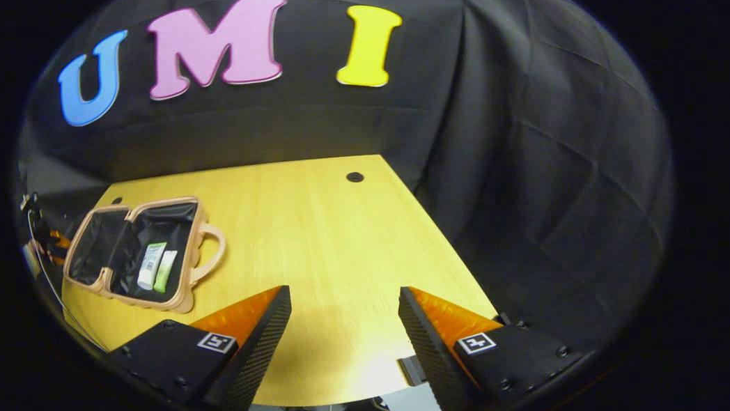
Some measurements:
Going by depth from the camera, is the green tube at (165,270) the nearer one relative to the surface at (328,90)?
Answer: yep
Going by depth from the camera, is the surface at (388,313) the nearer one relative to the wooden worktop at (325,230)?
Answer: yep
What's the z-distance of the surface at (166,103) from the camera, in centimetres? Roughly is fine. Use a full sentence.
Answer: The camera sees the surface at (166,103) at a depth of 34 centimetres.
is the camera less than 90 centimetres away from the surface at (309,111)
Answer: yep
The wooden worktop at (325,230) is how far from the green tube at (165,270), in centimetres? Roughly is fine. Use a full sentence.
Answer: The distance of the green tube at (165,270) from the wooden worktop at (325,230) is about 39 centimetres.
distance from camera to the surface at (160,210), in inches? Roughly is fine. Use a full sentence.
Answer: In this image, the depth of the surface at (160,210) is roughly 15 inches.
